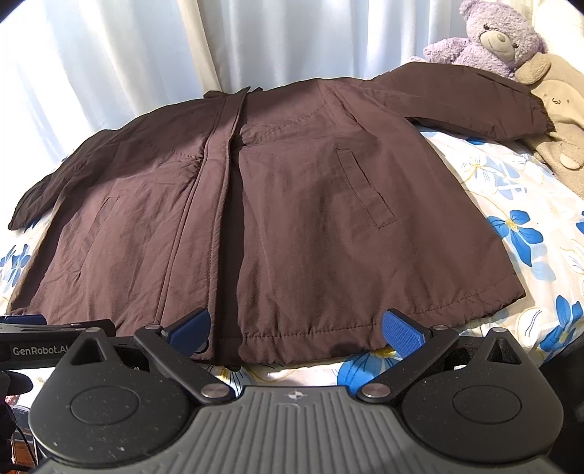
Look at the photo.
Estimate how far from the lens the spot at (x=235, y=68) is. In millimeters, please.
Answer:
597 mm
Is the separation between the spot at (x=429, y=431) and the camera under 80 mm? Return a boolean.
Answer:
True
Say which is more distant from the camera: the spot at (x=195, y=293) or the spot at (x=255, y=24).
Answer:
The spot at (x=255, y=24)
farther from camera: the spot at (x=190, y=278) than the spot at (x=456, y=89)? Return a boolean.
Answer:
False
